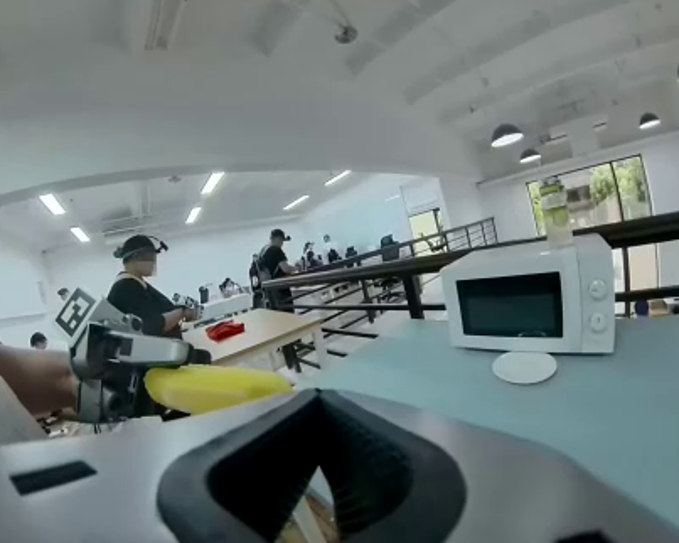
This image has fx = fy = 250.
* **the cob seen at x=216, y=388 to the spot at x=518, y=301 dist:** 0.663 meters.
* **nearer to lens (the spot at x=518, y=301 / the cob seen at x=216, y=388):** The cob seen at x=216, y=388.
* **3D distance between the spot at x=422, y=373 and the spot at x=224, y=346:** 1.099 meters.
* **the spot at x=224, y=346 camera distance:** 1.326 meters.
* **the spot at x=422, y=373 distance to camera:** 0.659 meters.
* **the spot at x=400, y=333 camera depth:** 1.002 meters.
